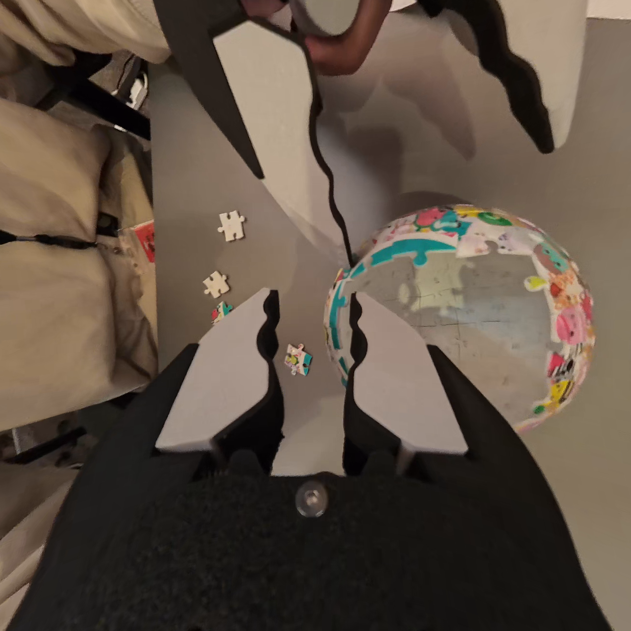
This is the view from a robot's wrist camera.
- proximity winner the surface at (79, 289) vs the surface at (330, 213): the surface at (330, 213)
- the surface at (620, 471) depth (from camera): 18.7 centimeters
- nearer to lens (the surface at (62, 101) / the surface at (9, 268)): the surface at (9, 268)
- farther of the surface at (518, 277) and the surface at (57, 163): the surface at (57, 163)
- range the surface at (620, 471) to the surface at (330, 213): 27.0 centimeters
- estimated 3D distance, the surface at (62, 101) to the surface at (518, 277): 64.7 centimeters
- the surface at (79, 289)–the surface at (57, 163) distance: 15.8 centimeters
